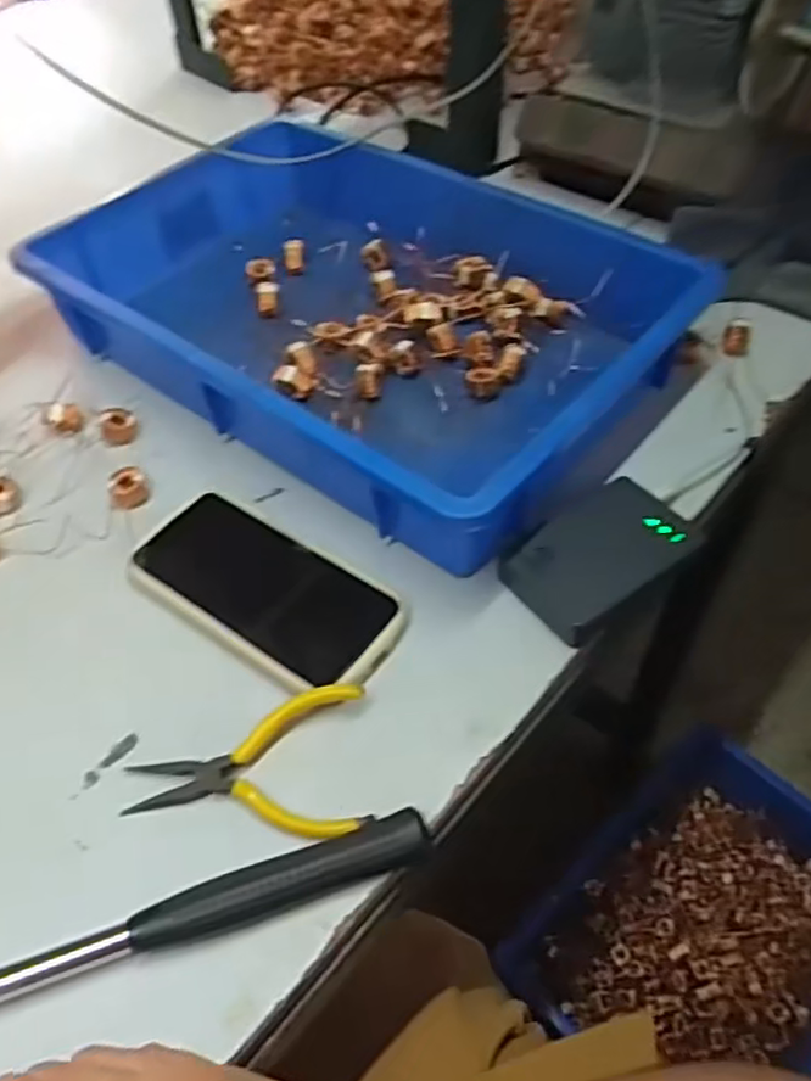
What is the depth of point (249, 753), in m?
0.381
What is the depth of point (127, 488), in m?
0.511
